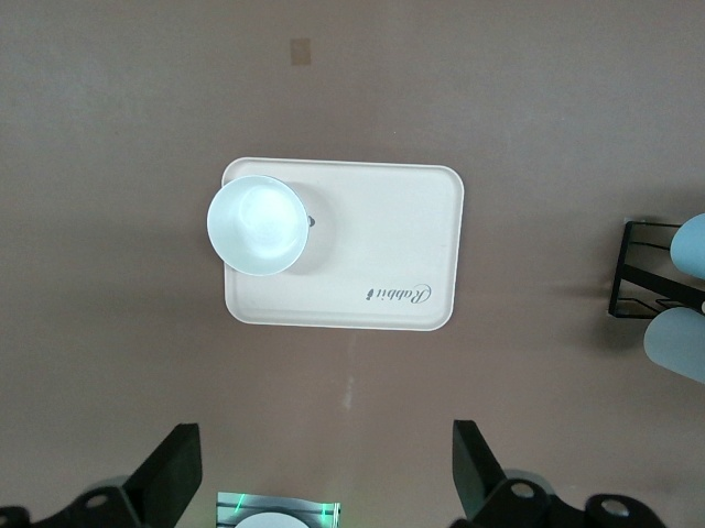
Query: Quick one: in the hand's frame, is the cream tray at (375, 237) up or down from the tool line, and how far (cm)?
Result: 6.9 cm up
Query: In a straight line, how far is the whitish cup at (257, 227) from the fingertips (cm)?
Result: About 41.3 cm
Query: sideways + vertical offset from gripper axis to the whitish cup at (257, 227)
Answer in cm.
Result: 11.6 cm left, 8.2 cm up
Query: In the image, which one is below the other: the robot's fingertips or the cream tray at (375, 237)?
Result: The robot's fingertips
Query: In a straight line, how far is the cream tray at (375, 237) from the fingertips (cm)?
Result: About 41.2 cm
